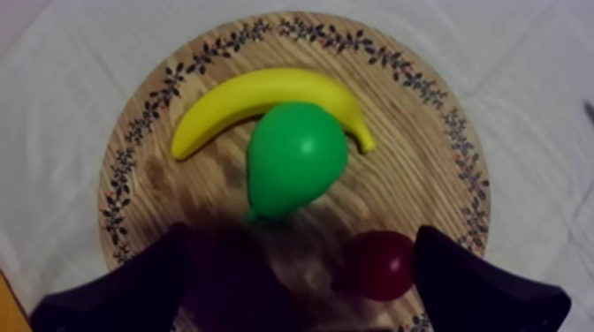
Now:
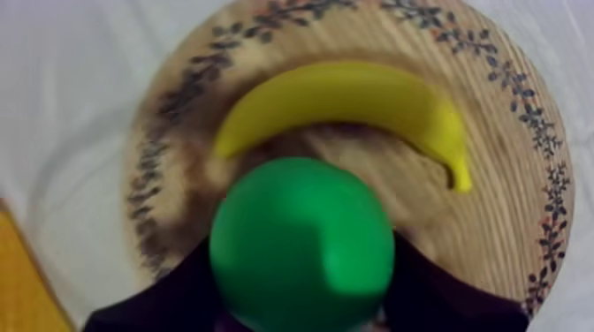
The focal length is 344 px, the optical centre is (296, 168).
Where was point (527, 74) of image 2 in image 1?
[400, 52]
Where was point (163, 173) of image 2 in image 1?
[132, 186]
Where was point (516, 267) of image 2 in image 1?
[446, 203]
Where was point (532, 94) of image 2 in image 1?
[408, 64]
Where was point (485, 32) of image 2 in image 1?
[360, 31]
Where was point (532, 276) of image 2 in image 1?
[465, 209]
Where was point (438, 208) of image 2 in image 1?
[357, 168]
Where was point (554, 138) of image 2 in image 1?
[439, 91]
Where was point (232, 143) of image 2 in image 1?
[184, 145]
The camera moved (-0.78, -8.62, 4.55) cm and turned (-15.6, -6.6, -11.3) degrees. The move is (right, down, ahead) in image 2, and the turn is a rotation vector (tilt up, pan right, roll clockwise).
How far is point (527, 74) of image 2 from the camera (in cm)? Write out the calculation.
Match in image 1: (400, 52)
Lens distortion: too large to triangulate
Depth ≈ 19.1 cm
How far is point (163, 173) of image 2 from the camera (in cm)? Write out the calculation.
Match in image 1: (132, 186)
Lens distortion: too large to triangulate
Depth ≈ 22.2 cm
